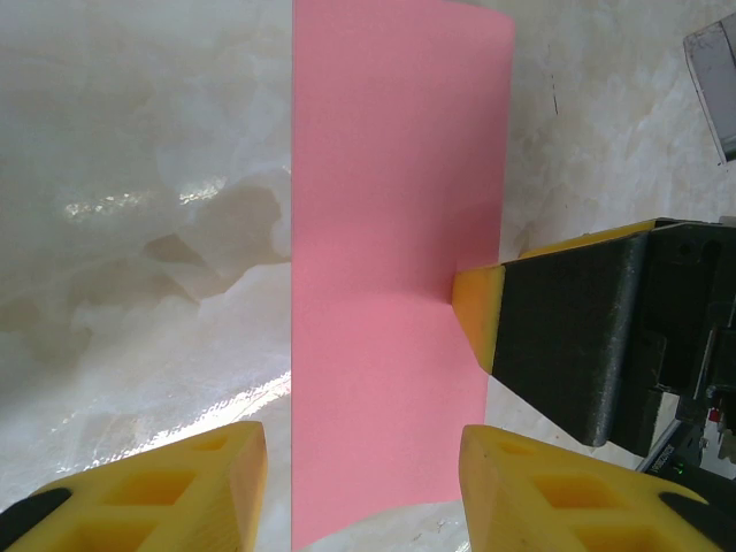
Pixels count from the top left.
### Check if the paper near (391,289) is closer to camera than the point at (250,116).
no

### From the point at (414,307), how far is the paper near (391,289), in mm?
15 millimeters

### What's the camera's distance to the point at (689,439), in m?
0.362 meters

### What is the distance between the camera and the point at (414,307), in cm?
17.9 centimeters

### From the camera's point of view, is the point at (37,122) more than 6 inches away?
no

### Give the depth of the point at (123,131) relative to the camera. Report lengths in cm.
10.7 centimeters

